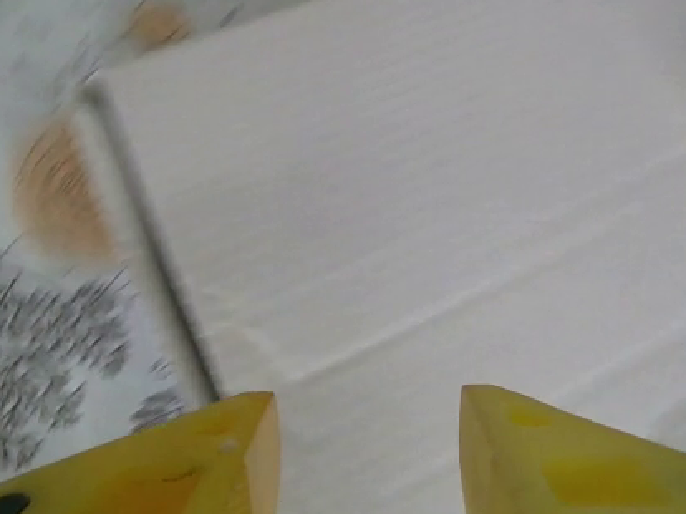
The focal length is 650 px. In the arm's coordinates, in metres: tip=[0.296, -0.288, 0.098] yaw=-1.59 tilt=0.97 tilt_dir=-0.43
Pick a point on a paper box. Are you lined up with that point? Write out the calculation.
Paper box: pixel (486, 169)
Spot straight below the gripper: (200, 439)
Offset right in the picture ≈ 0.048 m
Offset up in the picture ≈ 0.060 m
Picture right, in the arm's axes = (cos(yaw), sin(yaw)) = (cos(-1.59), sin(-1.59)) = (-0.019, -1.000)
Picture up, in the arm's axes = (-sin(yaw), cos(yaw)) = (1.000, -0.019)
Move = offset right · picture right + offset up · picture up = 0.048 · (-0.019, -1.000) + 0.060 · (1.000, -0.019) = (0.059, -0.049) m
Target = tip + move = (0.296, -0.288) + (0.059, -0.049) = (0.355, -0.337) m
Length of the move = √(0.059² + (-0.049)²) = 0.077 m
Lined up (within 0.02 m)? 0.077 ≥ 0.02, so no
